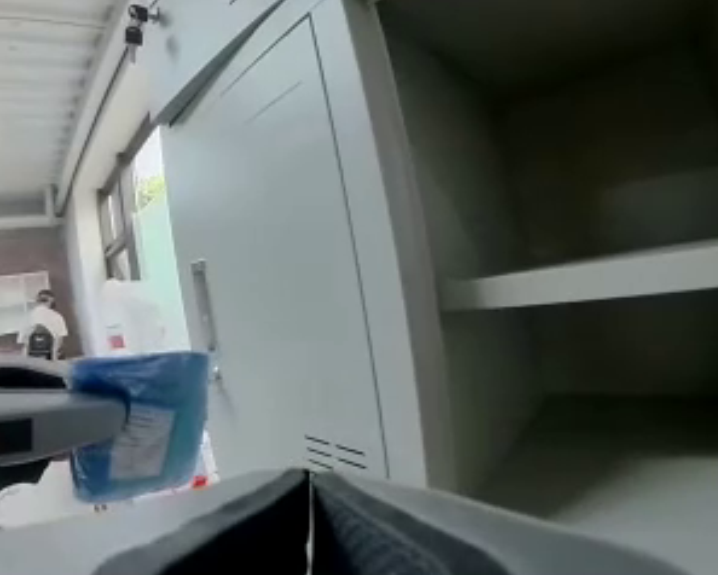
Between the packet near x=143, y=411 and point x=151, y=337, the greater distance from the camera belongs to point x=151, y=337.
Depth comparison of point x=576, y=332 and point x=327, y=368: the farther is point x=576, y=332.
Between point x=168, y=474 and point x=25, y=93, the more distant from the lens is point x=25, y=93.
From where the picture was taken, point x=158, y=474 is about 20.4 cm away.
The distance between the lens and point x=368, y=264 is 22.9 cm.
